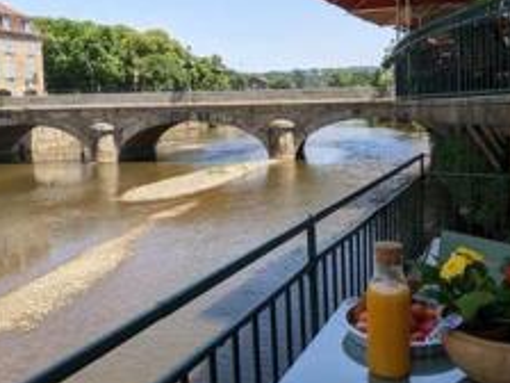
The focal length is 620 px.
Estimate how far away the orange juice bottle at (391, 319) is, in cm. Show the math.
Edges: (388, 240), (388, 380)
Physical size ≈ 33.0 cm
Size in pixels = 380 - 240 = 140 px
Depth = focal length * physical size / size in pixels = 620 * 33.0 / 140 = 146.1 cm
